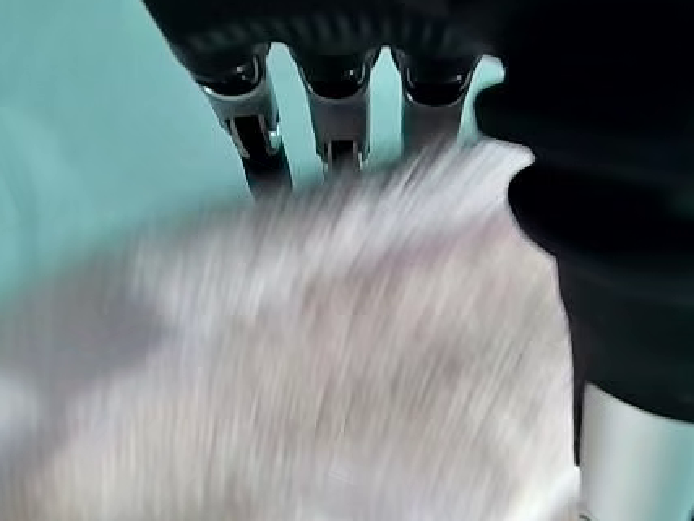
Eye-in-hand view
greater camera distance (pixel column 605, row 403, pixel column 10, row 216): pixel column 10, row 216
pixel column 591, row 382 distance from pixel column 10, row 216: 22.1 centimeters
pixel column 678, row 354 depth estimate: 5.7 centimeters
